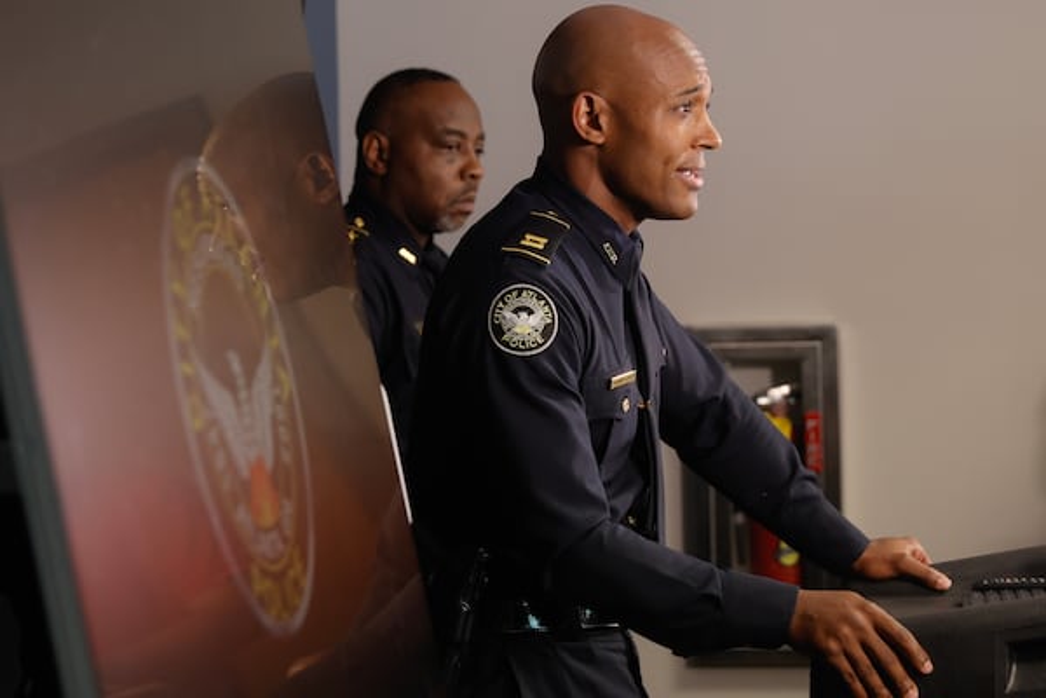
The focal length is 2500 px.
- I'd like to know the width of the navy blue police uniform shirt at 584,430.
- About 54 centimeters.
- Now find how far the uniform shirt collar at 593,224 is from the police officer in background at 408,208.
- About 97 centimeters.
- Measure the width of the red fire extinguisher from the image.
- About 15 centimeters.
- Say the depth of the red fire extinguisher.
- About 450 centimeters.
